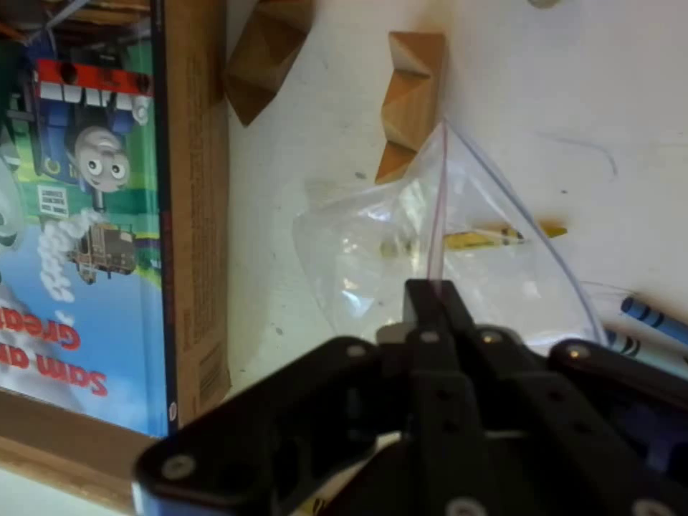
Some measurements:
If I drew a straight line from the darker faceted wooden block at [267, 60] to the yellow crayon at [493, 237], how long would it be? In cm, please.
12.9

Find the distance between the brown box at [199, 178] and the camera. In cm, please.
24.3

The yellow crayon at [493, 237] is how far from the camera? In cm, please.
24.3

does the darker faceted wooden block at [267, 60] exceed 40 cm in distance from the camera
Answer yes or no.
no

